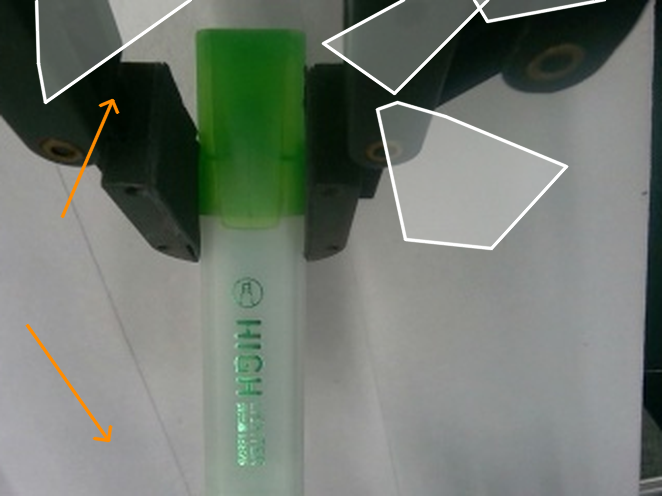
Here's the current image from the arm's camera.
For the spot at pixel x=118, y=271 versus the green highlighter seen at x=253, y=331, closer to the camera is the green highlighter seen at x=253, y=331.
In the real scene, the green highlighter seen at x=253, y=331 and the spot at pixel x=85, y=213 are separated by 4 inches, point to point.
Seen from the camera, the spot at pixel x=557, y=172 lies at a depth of 6 inches.
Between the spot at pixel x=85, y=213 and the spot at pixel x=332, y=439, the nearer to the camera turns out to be the spot at pixel x=85, y=213.
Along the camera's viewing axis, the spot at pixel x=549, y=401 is 8 inches out.
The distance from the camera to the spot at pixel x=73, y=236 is 6 inches.
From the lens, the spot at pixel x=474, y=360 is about 7 inches away.
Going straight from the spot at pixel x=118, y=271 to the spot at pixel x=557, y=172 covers 6 inches.
